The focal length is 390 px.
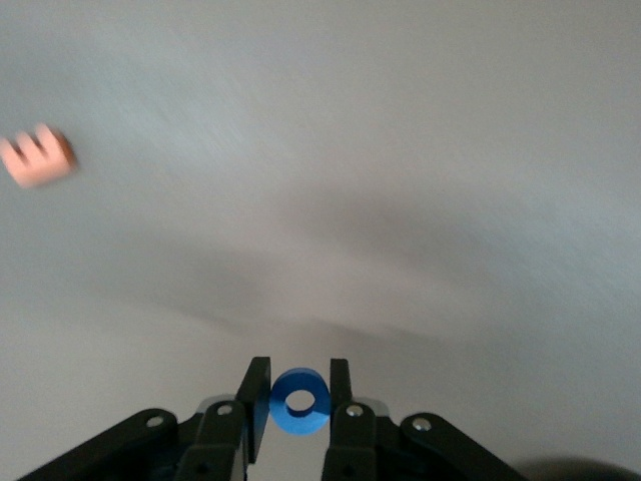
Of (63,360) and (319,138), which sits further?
(63,360)

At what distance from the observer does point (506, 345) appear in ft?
0.72

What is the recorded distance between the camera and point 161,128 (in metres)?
0.20

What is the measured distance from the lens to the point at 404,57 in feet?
0.64

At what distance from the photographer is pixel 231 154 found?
20.6cm

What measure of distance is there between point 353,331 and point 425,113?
0.12m

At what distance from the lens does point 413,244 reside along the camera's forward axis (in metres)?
0.21

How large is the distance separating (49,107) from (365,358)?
0.22m

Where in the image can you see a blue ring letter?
(299, 402)

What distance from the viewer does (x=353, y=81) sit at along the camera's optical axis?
0.20 meters

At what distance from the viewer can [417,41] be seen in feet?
0.64

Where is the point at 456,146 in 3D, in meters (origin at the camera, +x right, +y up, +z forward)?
(0.069, 0.051, 0.202)

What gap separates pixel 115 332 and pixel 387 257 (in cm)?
16.4

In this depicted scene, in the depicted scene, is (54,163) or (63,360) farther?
(63,360)

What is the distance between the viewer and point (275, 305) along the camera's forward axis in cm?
22.0

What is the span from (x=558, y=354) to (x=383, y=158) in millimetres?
149

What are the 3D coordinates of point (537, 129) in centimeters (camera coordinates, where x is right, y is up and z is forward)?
(11.0, 5.9, 19.9)

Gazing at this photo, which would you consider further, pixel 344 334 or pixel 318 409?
pixel 344 334
